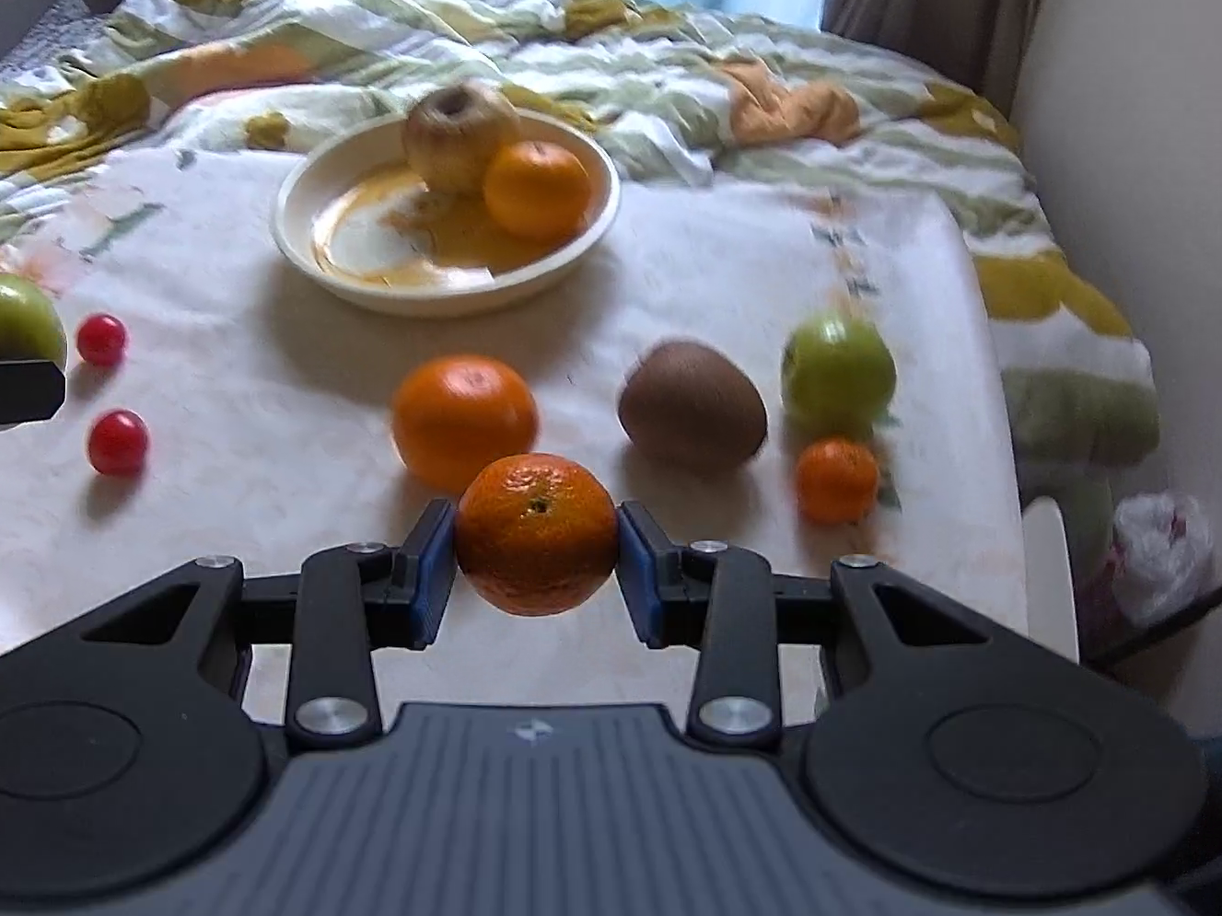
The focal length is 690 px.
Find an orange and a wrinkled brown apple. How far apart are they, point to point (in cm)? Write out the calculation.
Orange: pixel (533, 526), depth ≈ 12.4 cm
Wrinkled brown apple: pixel (457, 126), depth ≈ 37.5 cm
Gap across the image ≈ 16.8 cm
Depth gap = 37.5 − 12.4 = 25.1 cm
Distance = √(gap across the image² + depth gap²) = √(16.8² + 25.1²) = 30.2 cm
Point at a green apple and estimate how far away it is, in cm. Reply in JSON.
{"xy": [835, 359], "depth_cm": 27.1}
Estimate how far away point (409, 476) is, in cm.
28.4
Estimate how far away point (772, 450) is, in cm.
28.9
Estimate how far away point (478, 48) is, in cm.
104.2
